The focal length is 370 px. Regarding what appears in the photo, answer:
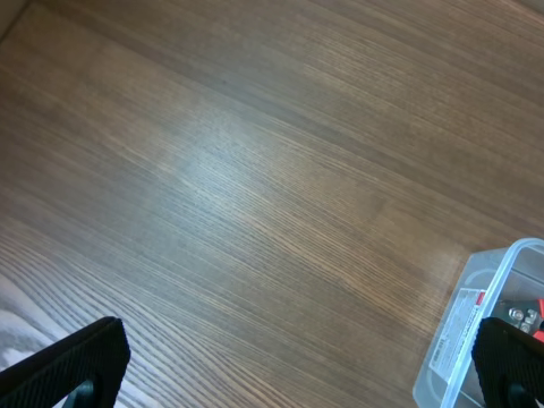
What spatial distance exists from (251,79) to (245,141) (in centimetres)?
7.2

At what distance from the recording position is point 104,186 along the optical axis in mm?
414

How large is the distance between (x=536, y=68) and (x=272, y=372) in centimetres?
44.0

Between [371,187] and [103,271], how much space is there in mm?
295

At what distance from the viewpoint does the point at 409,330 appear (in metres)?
0.361

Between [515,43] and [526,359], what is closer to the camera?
[526,359]

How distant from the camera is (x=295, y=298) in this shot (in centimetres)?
37.7

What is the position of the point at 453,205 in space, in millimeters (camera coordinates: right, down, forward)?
(194, 2, 375)

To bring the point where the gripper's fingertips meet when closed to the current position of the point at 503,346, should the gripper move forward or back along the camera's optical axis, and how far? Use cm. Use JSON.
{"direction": "back", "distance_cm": 1.7}

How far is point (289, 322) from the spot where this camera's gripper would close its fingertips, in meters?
0.293

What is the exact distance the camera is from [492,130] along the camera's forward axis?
0.383 metres

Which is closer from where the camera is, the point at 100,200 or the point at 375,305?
the point at 375,305

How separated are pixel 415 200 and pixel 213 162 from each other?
0.221 metres

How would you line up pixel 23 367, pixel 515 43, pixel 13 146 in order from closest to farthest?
pixel 23 367, pixel 515 43, pixel 13 146

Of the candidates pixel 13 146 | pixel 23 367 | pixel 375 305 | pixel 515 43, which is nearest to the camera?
pixel 23 367

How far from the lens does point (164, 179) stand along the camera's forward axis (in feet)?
1.342

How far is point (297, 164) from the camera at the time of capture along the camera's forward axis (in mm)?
398

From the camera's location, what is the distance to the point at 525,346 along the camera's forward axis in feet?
0.231

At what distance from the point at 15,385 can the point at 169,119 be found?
15.05 inches

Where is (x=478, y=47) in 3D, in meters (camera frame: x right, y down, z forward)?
(0.236, -0.180, 0.399)

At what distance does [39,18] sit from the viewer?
453mm

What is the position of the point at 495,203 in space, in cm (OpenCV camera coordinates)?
(23.9, -0.1, 37.2)

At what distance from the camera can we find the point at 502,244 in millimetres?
364

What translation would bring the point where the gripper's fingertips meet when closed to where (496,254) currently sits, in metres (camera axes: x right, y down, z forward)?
(0.180, 0.008, 0.195)

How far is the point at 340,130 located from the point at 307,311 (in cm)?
19.5

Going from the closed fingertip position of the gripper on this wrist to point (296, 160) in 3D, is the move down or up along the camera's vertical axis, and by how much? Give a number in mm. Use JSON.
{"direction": "up", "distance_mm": 81}

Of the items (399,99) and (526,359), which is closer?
(526,359)
